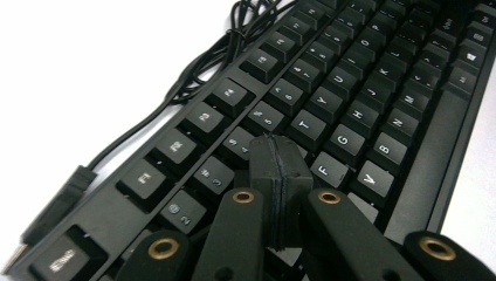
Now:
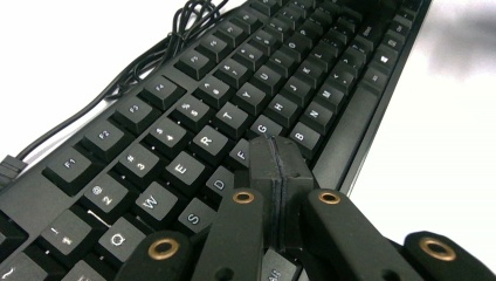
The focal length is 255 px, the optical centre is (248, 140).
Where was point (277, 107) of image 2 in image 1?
[357, 114]
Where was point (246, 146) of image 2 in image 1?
[327, 160]
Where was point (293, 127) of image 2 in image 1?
[375, 138]
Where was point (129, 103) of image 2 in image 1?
[198, 110]
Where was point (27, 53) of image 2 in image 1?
[86, 53]
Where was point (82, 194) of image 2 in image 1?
[158, 212]
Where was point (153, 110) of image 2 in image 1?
[224, 118]
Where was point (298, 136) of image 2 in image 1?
[383, 149]
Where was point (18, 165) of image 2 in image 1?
[89, 176]
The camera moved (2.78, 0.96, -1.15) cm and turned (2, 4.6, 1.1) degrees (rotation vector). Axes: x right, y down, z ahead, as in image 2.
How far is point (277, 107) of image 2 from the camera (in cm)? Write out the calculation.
Same point in image 1: (357, 114)
Lens distortion: small
With the camera's turn undone = (357, 114) rotated by (-2, -4.6, -1.1) degrees = (333, 122)
Shift in x = 333 − 277 = 56 px
Pixels from centre = 333 − 248 = 85 px
Depth = (focal length × move right − pixels from centre × move ahead) / shift = (255 × 2.78 − 85 × (-1.15)) / 56 = (708.9 − (-97.75)) / 56 = 806.65 / 56 = 14.4 cm
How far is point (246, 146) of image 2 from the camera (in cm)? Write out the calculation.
Same point in image 1: (327, 160)
Lens distortion: small
With the camera's turn undone = (327, 160) rotated by (-2, -4.6, -1.1) degrees = (306, 167)
Shift in x = 306 − 246 = 60 px
Pixels from centre = 306 − 248 = 58 px
Depth = (focal length × move right − pixels from centre × move ahead) / shift = (255 × 2.78 − 58 × (-1.15)) / 60 = (708.9 − (-66.7)) / 60 = 775.6 / 60 = 12.9 cm
